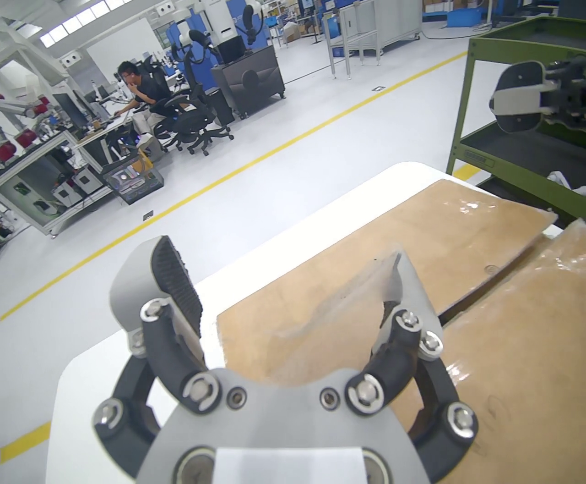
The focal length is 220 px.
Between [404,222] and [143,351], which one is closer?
[143,351]

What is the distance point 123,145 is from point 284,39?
5979 mm

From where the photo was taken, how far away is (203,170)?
7.975 feet

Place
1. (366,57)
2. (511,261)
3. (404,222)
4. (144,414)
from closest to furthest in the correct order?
(144,414), (511,261), (404,222), (366,57)

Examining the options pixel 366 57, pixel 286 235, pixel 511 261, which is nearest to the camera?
pixel 511 261

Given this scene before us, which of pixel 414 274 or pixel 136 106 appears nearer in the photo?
pixel 414 274

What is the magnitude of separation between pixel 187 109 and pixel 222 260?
7.742 feet

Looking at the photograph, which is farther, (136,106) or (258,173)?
(136,106)

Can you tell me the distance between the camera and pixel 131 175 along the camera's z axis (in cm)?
232.7

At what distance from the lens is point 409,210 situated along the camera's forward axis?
0.239 metres

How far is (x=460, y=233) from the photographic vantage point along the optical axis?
0.198 metres

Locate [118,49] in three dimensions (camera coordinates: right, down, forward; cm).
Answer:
(-375.4, -438.9, 448.2)

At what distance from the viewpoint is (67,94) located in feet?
6.815

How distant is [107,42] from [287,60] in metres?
4.072

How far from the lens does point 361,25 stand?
290.2 cm

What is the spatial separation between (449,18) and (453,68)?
216.6 centimetres

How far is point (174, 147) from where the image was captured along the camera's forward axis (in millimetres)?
3369

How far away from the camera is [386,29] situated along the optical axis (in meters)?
2.999

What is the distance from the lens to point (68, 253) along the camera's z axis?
84.26 inches

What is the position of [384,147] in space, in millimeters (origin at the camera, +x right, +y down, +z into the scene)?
(776, -746, 1672)

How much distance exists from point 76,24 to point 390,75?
266.76 inches

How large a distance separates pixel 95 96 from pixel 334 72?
551.1 centimetres

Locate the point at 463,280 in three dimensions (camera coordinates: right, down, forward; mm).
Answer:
(142, 29, 168)
